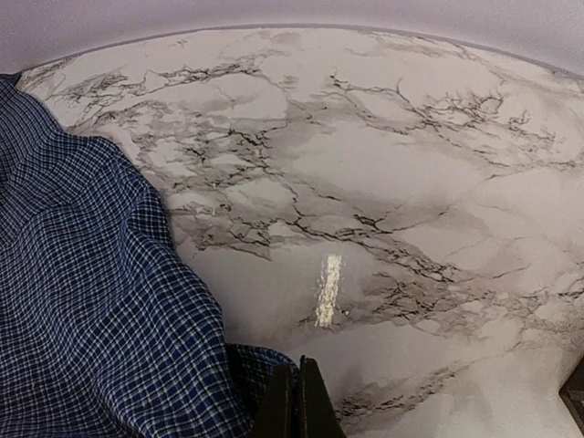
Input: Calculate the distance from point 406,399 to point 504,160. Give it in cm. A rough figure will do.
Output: 17 centimeters.
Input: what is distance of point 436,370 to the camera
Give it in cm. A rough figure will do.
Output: 15 centimeters.
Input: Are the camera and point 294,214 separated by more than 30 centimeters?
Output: Nope.
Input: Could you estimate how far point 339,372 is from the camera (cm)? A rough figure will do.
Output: 15 centimeters.
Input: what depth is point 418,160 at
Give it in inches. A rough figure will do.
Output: 8 inches.
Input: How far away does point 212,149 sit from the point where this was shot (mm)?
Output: 219 millimeters.
